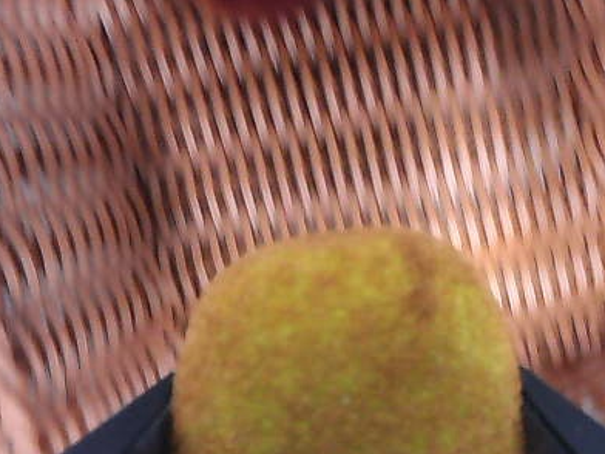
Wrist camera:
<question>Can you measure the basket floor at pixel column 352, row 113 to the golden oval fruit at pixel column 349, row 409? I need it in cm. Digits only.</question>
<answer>12.4</answer>
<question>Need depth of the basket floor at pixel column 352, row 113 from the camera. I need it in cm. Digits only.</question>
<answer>20.5</answer>
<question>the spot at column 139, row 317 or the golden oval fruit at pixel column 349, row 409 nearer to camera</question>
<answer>golden oval fruit at pixel column 349, row 409</answer>
